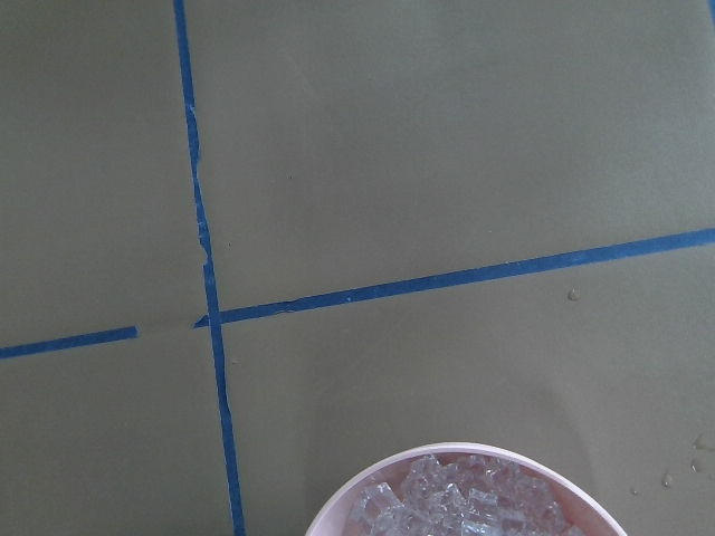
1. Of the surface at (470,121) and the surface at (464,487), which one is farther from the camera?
The surface at (470,121)
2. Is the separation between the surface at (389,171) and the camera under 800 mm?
Yep
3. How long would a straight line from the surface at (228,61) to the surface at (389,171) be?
About 170 mm
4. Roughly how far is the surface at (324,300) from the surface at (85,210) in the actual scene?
About 234 mm
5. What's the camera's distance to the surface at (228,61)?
About 434 mm
